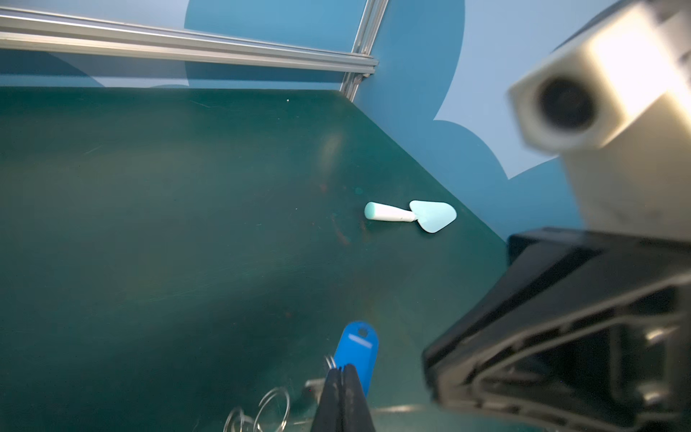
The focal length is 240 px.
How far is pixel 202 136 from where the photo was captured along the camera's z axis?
14.60 inches

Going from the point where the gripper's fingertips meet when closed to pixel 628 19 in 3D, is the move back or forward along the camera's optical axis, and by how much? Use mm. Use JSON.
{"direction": "back", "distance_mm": 26}

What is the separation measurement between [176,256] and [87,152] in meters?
0.18

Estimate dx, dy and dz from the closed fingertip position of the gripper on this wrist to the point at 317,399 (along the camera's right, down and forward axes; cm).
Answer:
(-2.0, 8.8, 13.1)

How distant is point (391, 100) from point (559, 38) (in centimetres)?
31.9

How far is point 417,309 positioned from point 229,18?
520mm

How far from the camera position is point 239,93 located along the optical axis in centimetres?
47.6

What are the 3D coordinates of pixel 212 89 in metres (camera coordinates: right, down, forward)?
(-0.240, -0.261, 0.452)

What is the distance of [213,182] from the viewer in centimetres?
32.7

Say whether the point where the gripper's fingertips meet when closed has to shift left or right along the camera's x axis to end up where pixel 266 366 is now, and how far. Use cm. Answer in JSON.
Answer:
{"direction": "left", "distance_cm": 6.8}

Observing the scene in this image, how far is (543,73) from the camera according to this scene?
84 millimetres

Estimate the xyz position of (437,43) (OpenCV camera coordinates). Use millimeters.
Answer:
(207, -389, 515)

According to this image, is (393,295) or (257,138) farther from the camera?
(257,138)

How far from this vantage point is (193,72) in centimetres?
41.9

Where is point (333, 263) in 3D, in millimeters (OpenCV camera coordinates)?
(-9, 31, 321)

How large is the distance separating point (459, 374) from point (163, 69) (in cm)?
53.7

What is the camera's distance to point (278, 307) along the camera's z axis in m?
0.26

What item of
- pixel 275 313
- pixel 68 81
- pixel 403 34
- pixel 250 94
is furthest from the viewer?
pixel 403 34

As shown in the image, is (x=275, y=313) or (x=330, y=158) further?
(x=330, y=158)

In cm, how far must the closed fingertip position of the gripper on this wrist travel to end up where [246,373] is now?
16.1

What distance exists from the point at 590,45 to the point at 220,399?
27.9 cm

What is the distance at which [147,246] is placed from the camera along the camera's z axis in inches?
9.82

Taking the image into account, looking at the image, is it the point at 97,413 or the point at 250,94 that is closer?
the point at 97,413

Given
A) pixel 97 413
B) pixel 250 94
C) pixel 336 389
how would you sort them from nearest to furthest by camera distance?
pixel 336 389 → pixel 97 413 → pixel 250 94

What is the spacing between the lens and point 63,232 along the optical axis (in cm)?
23.1

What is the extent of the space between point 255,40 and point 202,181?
0.28m

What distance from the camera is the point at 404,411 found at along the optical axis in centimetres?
24.6
